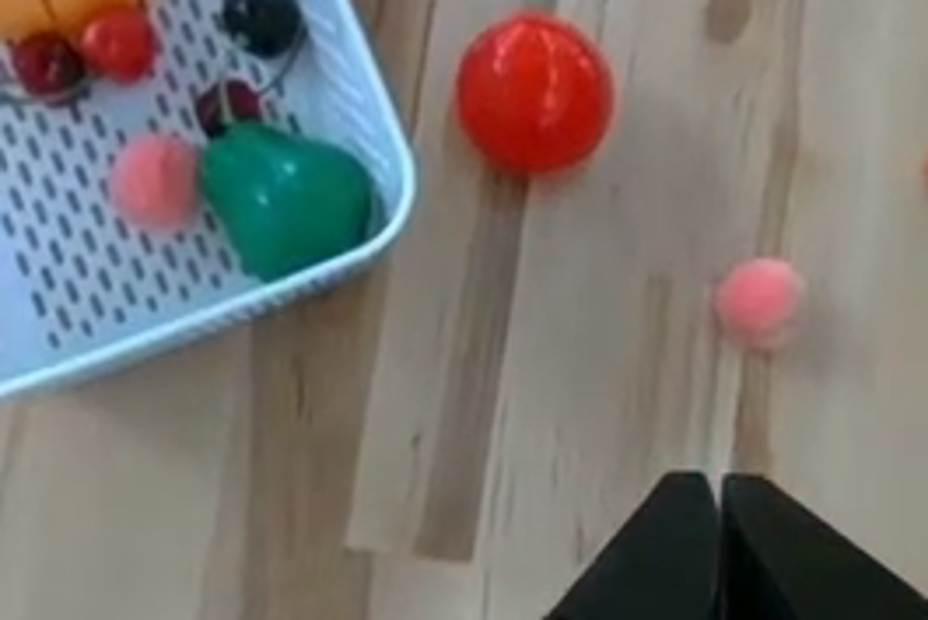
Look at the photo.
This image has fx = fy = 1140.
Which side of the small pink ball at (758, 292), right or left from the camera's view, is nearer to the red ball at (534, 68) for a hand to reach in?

left

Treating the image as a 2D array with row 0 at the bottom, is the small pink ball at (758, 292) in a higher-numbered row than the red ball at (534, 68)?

no

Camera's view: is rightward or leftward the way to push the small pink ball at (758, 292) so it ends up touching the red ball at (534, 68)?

leftward

